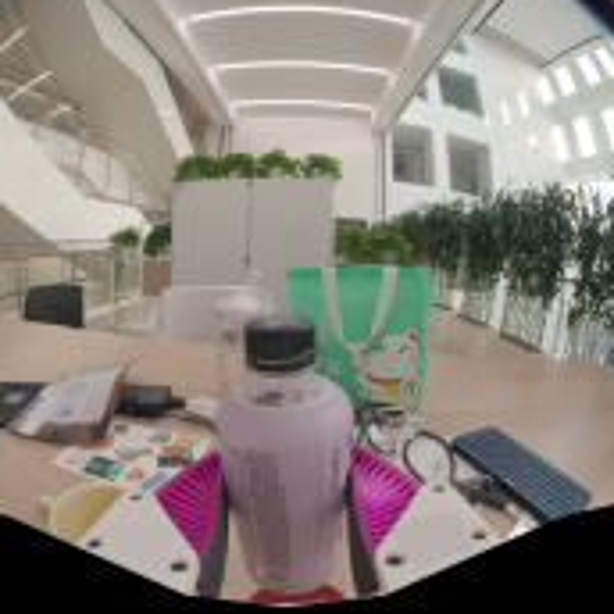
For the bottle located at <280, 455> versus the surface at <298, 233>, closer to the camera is the bottle located at <280, 455>.
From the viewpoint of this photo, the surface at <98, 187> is 13 feet away.
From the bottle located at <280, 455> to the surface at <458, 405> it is 2 feet.
